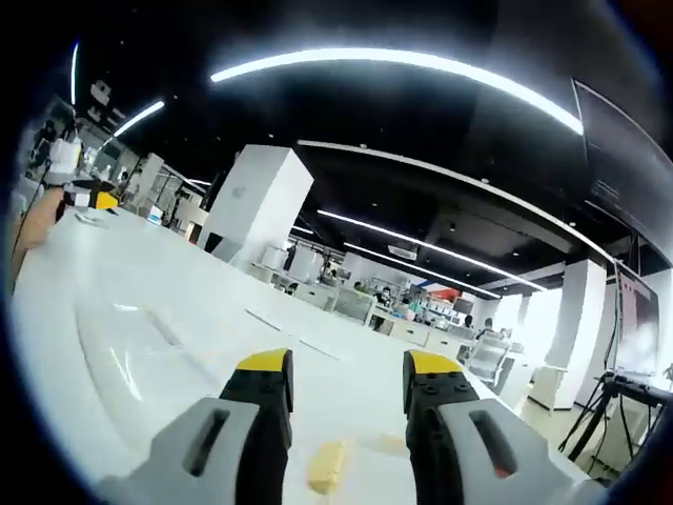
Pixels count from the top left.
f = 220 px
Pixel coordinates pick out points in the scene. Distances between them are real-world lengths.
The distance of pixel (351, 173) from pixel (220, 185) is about 8 feet.
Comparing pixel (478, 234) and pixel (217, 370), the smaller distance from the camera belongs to pixel (217, 370).
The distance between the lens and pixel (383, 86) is 6 feet.
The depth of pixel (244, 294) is 2 feet.
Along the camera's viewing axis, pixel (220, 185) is 11 feet out.
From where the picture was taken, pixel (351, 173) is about 11 feet away.
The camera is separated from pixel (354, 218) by 17 feet.
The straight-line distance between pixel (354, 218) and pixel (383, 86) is 11 feet.
